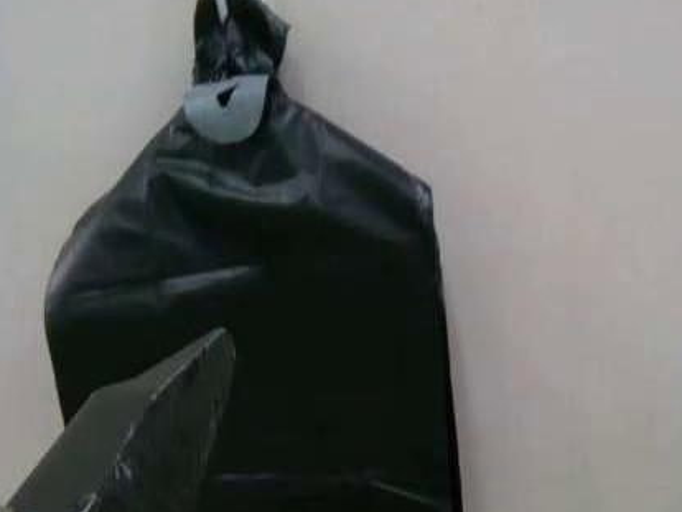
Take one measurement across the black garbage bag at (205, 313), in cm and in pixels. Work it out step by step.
True span ≈ 30.1 cm
Endpoints: (46, 329), (440, 292)
Span in the image = √((440 − 46)² + (329 − 292)²) = 396 px
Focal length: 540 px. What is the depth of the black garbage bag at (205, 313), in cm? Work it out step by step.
Depth = focal length × true span / span in the image = 540 × 30.1 / 396 = 41.0 cm
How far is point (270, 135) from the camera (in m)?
0.409
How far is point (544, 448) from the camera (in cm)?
52.3
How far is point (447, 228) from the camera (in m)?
0.483
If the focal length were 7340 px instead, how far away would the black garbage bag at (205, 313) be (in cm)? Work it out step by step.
Depth = focal length × true span / span in the image = 7340 × 30.1 / 396 = 557.9 cm
